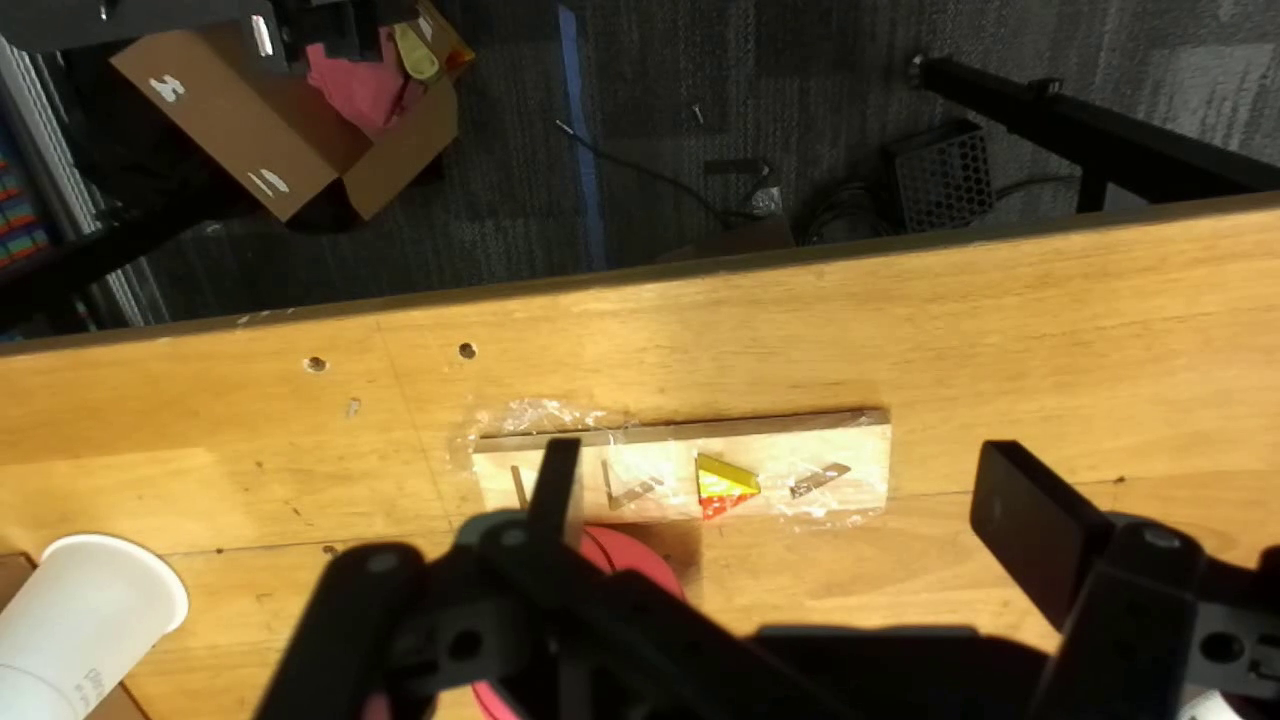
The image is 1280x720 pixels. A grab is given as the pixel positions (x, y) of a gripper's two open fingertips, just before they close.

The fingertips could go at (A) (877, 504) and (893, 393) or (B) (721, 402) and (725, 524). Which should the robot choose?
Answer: B

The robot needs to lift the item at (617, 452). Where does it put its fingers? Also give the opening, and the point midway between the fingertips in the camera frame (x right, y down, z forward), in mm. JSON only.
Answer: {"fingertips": [[734, 407], [741, 520]], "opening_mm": 76, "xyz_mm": [50, 55, 390]}

